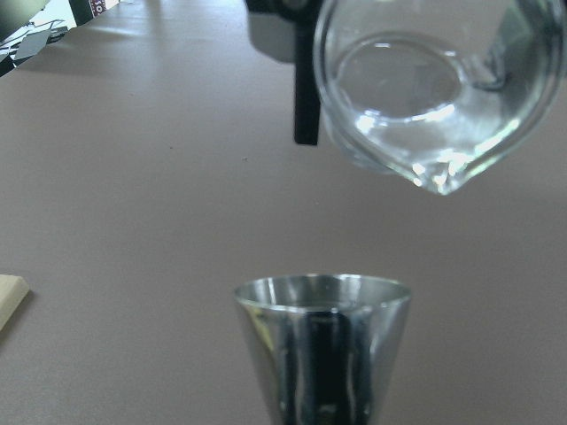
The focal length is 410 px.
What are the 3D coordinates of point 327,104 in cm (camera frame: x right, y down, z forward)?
(2.2, -5.5, 20.8)

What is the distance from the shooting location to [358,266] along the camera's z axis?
356 millimetres

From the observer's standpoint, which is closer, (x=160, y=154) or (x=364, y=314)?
(x=364, y=314)

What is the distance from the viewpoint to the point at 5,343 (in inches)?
11.87

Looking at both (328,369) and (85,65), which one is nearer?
(328,369)

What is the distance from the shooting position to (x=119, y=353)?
11.65 inches

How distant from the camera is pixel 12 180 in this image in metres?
0.454

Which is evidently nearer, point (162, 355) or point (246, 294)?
point (246, 294)

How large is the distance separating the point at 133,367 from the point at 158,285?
72 millimetres

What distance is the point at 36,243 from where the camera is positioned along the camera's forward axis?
38.0 cm

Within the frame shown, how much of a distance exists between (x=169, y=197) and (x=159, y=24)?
0.592 m

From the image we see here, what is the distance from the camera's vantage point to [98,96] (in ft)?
2.002

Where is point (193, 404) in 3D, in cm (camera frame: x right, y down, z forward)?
(-5.9, 12.4, 26.9)

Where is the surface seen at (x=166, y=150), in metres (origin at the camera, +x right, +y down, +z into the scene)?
(-0.142, -0.078, 0.498)

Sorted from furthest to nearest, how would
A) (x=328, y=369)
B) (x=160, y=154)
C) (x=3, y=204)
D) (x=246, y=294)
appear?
(x=160, y=154) > (x=3, y=204) > (x=246, y=294) > (x=328, y=369)

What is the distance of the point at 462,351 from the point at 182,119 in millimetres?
434

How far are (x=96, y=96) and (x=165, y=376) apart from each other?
47.5 centimetres

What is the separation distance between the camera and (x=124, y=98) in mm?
602

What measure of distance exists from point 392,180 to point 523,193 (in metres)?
0.134

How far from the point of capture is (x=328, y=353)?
127 millimetres

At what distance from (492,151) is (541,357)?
17.5cm

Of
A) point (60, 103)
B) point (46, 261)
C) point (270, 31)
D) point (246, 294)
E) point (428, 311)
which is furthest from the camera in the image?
point (60, 103)

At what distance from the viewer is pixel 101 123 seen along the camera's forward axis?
1.800ft
